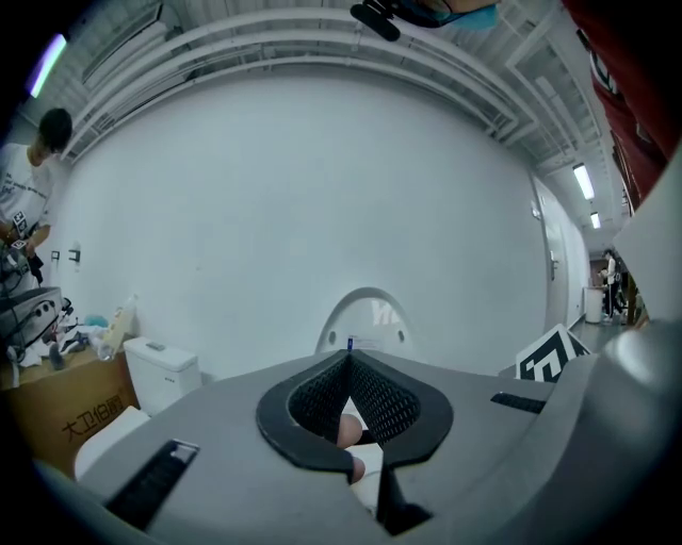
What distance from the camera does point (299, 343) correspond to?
590 mm

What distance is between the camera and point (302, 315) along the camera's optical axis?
0.604 m

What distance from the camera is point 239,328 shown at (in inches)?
22.03

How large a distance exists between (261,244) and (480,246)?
117.2 centimetres

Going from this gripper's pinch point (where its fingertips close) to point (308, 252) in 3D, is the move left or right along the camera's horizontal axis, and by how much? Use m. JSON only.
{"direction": "left", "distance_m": 0.142}

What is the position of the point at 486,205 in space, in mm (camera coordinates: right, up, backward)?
(1008, 456, -854)

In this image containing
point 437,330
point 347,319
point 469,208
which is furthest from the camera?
point 469,208

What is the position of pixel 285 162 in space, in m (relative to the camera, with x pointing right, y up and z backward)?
(-0.271, 0.520, -0.658)

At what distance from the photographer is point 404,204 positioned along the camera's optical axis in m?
0.733

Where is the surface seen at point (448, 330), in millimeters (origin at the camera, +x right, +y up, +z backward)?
(519, -292, -679)

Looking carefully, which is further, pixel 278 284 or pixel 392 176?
pixel 392 176

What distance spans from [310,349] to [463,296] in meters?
0.788

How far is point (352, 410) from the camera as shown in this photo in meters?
0.467

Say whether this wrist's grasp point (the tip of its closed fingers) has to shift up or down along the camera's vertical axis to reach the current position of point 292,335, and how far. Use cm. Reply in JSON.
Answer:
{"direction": "down", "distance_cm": 20.1}

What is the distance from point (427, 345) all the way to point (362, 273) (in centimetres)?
45.6

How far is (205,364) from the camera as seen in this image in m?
0.512

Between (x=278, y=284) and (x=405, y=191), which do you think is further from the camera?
(x=405, y=191)

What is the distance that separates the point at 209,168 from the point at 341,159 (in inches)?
26.60

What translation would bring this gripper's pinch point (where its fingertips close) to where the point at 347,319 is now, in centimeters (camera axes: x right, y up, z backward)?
(1.4, -12.5, -46.0)

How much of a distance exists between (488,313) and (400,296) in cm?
62.8

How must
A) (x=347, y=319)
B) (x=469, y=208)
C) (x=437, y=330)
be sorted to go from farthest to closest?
(x=469, y=208) → (x=437, y=330) → (x=347, y=319)

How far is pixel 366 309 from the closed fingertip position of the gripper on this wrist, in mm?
497

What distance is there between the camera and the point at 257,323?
0.575 m

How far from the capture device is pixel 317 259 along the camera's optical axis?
2.096 feet

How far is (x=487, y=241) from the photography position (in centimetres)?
81.1

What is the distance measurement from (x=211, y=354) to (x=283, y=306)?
399 mm
